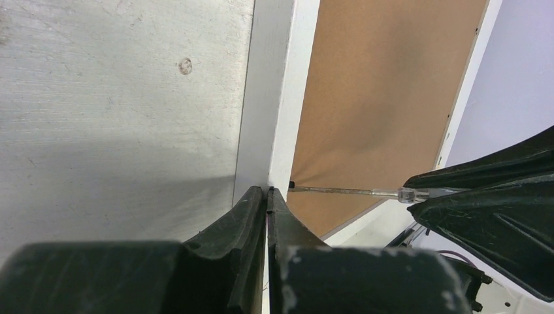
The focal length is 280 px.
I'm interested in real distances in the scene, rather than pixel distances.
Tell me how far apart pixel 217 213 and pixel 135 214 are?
4.7 centimetres

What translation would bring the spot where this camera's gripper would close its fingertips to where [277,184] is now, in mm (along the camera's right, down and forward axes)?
(6, -4, 4)

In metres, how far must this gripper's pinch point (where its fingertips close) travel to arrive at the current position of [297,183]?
0.048

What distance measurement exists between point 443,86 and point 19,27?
0.404m

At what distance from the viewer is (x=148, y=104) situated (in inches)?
4.45

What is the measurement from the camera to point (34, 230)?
97 mm

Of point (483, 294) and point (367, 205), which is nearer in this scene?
point (367, 205)

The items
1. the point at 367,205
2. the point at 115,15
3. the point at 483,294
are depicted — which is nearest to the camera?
the point at 115,15

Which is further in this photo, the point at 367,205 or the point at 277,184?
the point at 367,205

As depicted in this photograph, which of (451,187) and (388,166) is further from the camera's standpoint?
(388,166)

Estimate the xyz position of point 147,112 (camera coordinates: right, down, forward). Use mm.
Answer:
(-52, -19, 113)

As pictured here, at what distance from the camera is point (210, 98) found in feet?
0.438

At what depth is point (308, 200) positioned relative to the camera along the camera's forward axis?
0.209m

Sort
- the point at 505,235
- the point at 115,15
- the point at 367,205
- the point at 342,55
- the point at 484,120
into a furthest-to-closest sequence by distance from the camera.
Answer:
1. the point at 484,120
2. the point at 367,205
3. the point at 342,55
4. the point at 505,235
5. the point at 115,15

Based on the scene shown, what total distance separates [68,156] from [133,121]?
0.082 feet

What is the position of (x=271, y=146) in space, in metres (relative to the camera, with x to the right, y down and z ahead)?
(-0.002, -0.007, 0.141)

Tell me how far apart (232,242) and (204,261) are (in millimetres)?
36

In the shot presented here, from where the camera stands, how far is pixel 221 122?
143mm

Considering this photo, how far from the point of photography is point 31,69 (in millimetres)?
83

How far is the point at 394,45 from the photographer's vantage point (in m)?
0.232

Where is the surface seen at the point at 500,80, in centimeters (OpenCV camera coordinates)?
(52.6, -18.6, 65.2)

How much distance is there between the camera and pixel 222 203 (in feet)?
0.530

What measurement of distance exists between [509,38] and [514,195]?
72.0 cm

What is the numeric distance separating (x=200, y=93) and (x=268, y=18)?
47 millimetres

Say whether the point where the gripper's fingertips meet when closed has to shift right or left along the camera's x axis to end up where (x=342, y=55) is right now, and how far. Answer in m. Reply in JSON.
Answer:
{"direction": "right", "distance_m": 0.049}

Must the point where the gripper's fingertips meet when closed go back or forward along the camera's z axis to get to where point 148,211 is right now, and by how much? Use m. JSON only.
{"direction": "back", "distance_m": 0.022}

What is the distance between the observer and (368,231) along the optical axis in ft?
1.275
